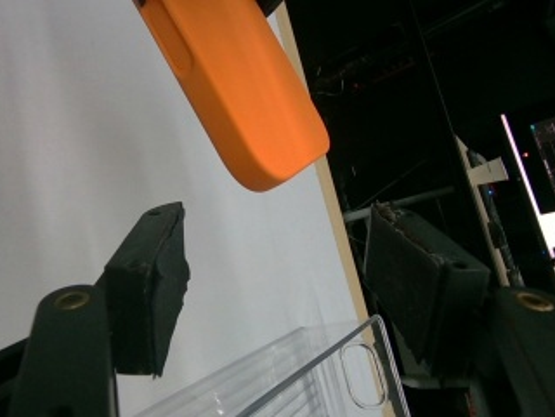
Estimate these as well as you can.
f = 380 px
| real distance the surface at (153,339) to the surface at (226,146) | 5.9 centimetres. |
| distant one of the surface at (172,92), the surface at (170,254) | The surface at (172,92). |
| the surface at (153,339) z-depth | 7.1 centimetres. |
